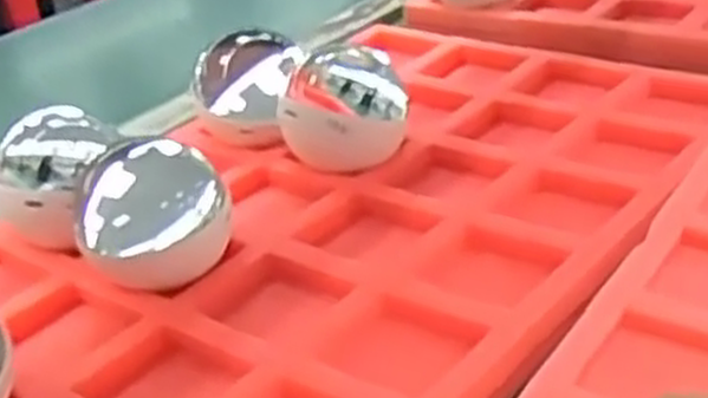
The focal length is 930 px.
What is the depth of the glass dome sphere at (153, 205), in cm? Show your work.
Edges: (75, 216), (232, 216)
Real size ~ 7.9 cm
Apparent size = 232 - 75 = 157 px
Distance from the camera = focal length * real size / apparent size = 930 * 7.9 / 157 = 46.8 cm
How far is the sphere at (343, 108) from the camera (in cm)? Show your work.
Edges: (277, 110), (408, 109)
Real size ~ 7.8 cm
Apparent size = sqrt((408 - 277)**2 + (110 - 109)**2) = 131 px
Distance from the camera = focal length * real size / apparent size = 930 * 7.8 / 131 = 55.4 cm
